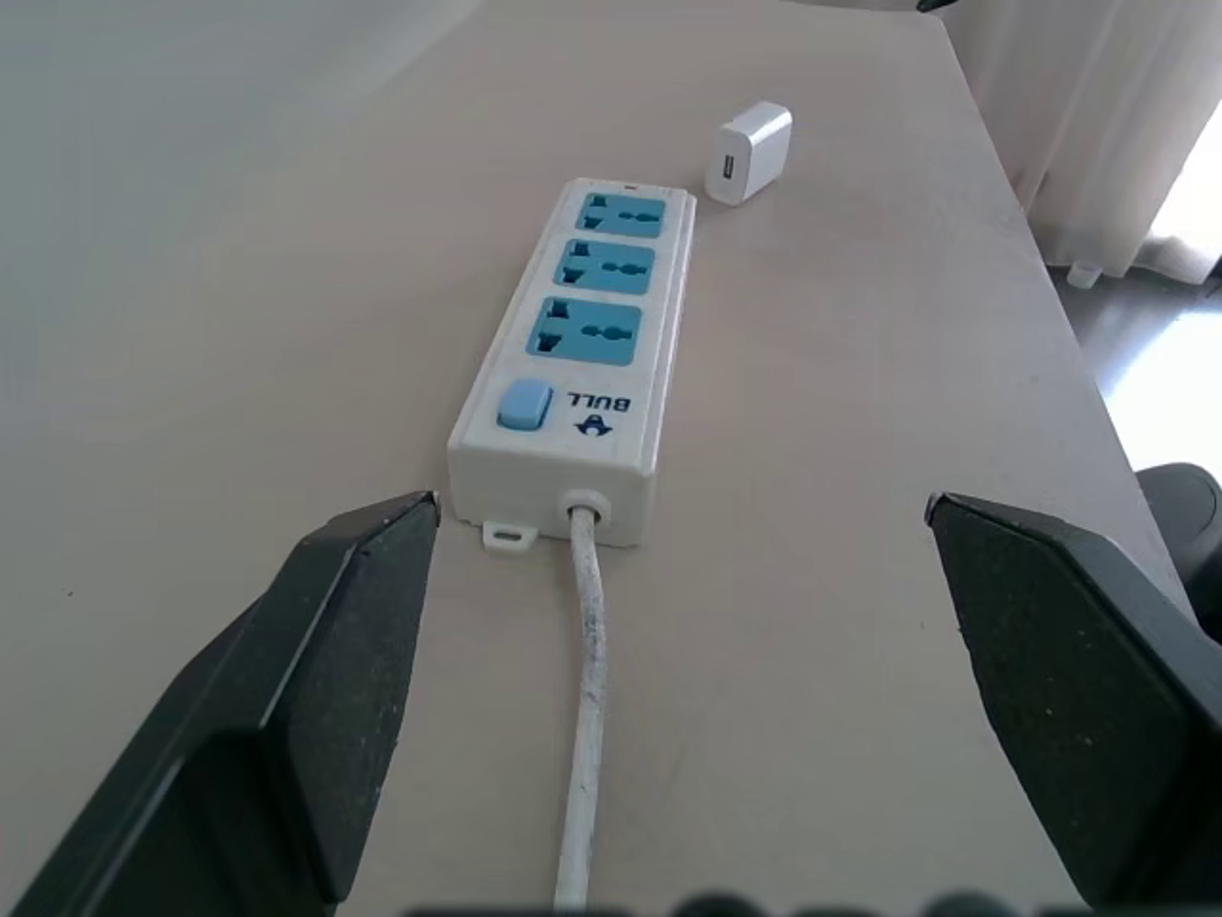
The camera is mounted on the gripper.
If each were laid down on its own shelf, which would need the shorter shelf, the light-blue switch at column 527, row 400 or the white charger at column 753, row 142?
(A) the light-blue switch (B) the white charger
(A)
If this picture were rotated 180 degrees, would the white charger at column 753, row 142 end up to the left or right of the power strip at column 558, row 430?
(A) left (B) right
(A)
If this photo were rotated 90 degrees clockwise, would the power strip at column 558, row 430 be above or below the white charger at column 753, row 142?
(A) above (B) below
(A)
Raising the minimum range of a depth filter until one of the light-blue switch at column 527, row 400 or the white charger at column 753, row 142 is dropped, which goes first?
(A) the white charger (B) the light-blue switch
(B)
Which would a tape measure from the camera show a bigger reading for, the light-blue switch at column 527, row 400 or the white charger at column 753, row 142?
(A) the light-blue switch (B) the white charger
(B)
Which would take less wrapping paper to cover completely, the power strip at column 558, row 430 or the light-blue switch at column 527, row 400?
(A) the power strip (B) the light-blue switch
(B)
